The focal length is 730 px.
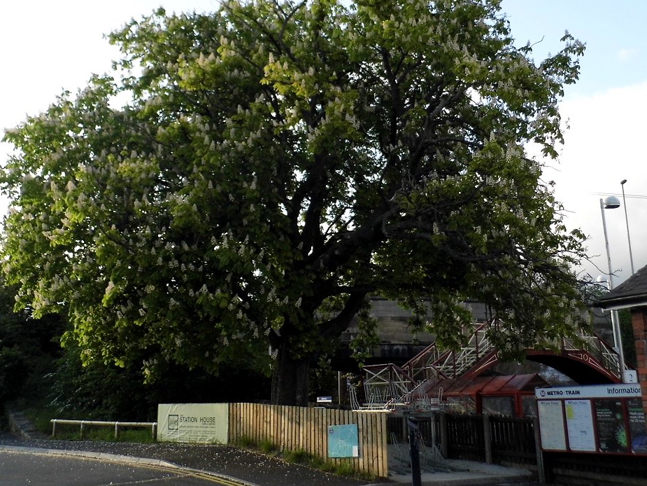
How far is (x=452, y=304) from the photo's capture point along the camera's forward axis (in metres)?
20.1

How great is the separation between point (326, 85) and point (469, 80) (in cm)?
315

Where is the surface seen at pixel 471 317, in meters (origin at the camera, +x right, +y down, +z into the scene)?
(4.30, 2.15, 21.31)

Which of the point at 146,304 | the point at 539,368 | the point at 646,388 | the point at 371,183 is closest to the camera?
the point at 646,388

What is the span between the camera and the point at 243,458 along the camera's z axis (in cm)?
1856

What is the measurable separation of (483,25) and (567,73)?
2.86 metres

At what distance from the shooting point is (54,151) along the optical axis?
17422mm

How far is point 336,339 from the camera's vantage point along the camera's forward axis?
20.3m

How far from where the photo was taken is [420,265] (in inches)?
759

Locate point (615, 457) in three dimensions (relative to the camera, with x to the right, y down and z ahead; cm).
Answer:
(616, 450, 1568)

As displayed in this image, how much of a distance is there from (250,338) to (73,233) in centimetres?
461

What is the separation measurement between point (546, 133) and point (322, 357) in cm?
1161

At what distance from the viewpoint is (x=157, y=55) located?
1875 cm

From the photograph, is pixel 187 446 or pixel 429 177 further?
pixel 187 446

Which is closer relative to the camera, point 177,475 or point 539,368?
point 177,475

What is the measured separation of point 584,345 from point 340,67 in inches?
379

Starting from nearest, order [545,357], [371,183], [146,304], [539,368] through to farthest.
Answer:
[146,304]
[371,183]
[545,357]
[539,368]

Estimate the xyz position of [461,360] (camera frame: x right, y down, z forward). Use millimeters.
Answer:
(5292, 4457, 28156)

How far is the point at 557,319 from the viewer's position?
1689 centimetres

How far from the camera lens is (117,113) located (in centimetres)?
1792

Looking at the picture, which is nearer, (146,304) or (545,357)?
(146,304)

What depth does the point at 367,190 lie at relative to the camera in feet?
61.0

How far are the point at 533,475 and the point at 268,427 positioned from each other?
22.2 ft
